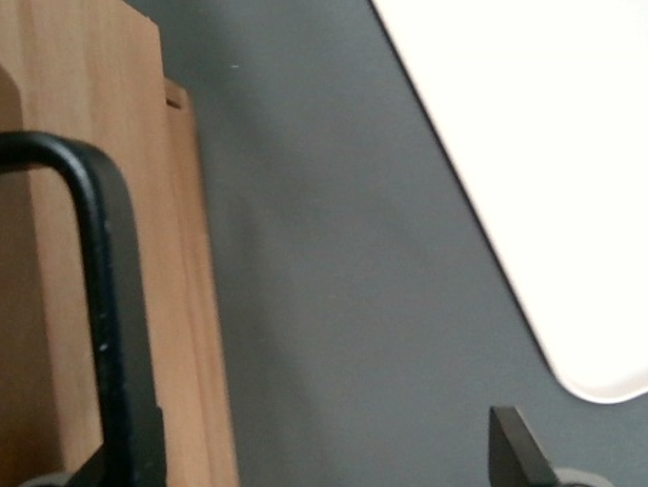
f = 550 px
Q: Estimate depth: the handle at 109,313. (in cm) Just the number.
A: 11.9
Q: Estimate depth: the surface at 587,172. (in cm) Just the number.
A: 35.6
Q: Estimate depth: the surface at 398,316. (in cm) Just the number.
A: 38.9
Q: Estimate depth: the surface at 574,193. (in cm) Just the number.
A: 35.9
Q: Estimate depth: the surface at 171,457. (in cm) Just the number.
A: 28.5
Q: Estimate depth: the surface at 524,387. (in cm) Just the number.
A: 37.4
